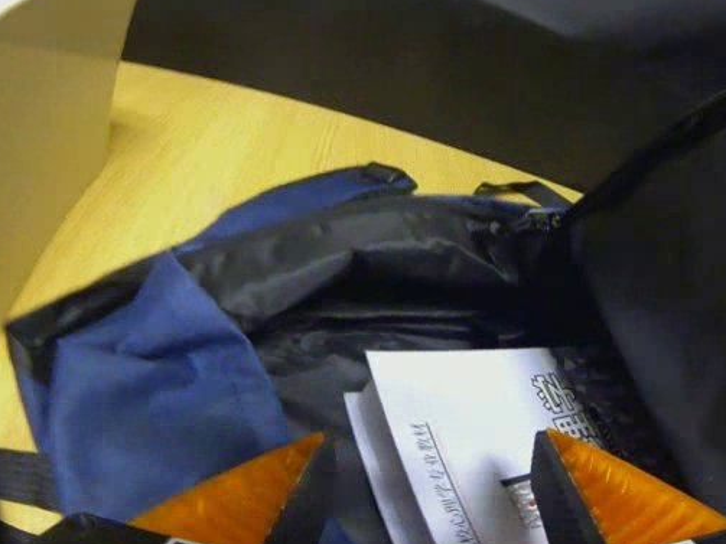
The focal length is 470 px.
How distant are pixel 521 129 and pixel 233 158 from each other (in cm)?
29.6

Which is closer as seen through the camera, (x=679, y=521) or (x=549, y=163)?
(x=679, y=521)

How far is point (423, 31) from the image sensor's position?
1.187 ft

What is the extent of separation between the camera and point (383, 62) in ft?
1.29

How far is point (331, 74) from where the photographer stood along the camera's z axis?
1.334ft

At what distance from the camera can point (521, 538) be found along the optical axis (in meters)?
0.12

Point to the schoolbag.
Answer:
(146, 396)

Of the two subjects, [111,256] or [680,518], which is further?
[111,256]

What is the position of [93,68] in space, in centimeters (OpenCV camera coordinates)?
(-14.9, -11.6, 18.6)

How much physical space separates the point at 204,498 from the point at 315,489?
0.114 ft

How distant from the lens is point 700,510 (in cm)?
7.2

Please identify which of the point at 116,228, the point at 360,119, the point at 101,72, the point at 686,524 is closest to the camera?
the point at 686,524

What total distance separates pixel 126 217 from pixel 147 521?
0.22 metres

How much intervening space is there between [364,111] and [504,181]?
170 millimetres

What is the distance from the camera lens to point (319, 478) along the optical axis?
0.12 meters

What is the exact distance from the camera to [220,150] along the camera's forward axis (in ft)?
1.09

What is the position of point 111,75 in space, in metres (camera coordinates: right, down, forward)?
(-0.156, -0.127, 0.218)

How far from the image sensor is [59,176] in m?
0.20
